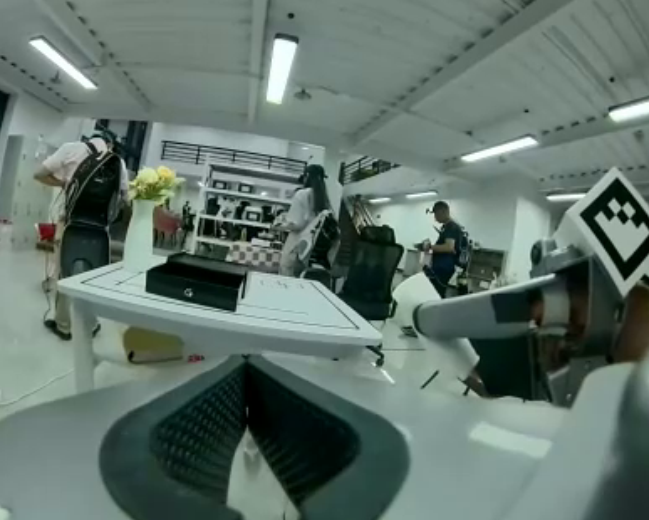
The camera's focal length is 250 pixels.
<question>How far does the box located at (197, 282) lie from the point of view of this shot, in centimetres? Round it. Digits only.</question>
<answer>54</answer>
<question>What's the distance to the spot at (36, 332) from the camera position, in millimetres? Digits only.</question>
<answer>1015</answer>
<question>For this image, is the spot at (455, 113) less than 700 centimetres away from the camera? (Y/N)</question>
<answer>Y.</answer>
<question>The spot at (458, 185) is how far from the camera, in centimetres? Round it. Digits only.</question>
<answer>538</answer>
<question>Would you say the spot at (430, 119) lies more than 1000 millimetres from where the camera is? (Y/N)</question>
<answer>Y.</answer>
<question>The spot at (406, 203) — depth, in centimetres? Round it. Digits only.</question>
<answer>533</answer>
